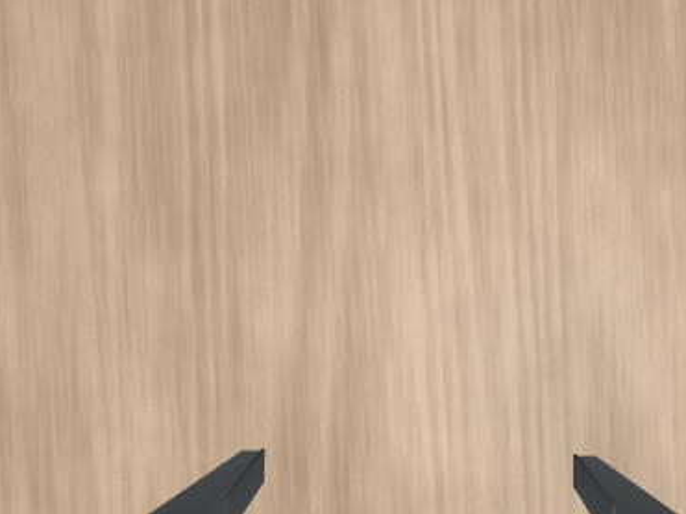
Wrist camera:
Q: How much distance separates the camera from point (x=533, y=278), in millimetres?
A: 133mm
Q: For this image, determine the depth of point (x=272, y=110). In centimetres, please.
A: 14.7cm
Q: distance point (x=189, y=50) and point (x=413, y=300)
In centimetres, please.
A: 10.5cm
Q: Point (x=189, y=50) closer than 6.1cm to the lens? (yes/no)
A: no
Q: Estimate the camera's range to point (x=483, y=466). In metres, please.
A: 0.137m
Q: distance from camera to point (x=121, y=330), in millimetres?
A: 158mm
